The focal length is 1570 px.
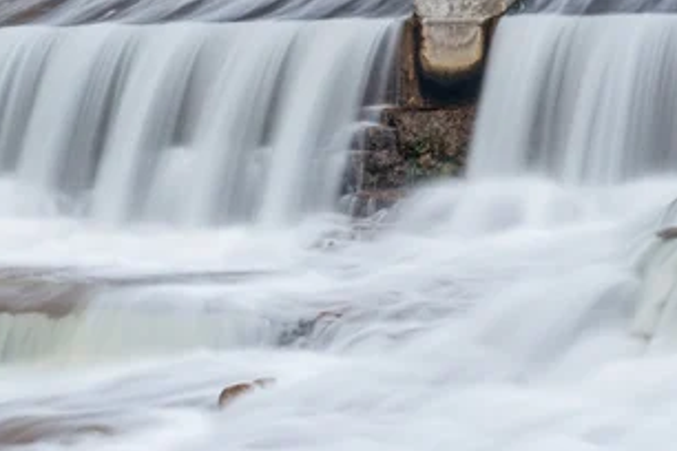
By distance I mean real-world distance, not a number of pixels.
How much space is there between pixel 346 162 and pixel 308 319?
5384 mm

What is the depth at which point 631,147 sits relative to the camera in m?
15.1

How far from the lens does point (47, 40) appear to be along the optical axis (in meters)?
18.1

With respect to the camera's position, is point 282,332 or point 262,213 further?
point 262,213

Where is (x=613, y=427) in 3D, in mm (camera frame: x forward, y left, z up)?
(7502, -1324, -976)

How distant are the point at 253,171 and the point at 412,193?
1673 millimetres

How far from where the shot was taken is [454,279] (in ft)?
39.0

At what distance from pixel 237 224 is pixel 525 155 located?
2.94m

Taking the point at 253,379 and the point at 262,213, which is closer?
the point at 253,379

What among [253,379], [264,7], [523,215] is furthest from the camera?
[264,7]

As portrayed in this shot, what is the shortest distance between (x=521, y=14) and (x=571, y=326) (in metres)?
8.10

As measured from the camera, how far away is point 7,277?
1229cm

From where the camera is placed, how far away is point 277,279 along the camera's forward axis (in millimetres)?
12566

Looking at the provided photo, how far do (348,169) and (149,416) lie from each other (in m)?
7.46

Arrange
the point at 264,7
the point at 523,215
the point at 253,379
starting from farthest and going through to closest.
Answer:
the point at 264,7 → the point at 523,215 → the point at 253,379

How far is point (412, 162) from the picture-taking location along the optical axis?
52.4 ft

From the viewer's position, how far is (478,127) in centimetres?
1597

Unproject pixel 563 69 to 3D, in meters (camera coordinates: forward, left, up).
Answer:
(15.82, -2.27, 1.58)

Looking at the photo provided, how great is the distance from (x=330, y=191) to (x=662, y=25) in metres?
3.75

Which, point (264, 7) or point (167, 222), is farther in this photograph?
point (264, 7)

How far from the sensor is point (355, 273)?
1310 cm

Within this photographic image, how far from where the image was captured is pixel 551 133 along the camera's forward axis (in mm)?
15533

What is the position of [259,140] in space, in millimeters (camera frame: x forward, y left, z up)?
(16242, 801, 873)
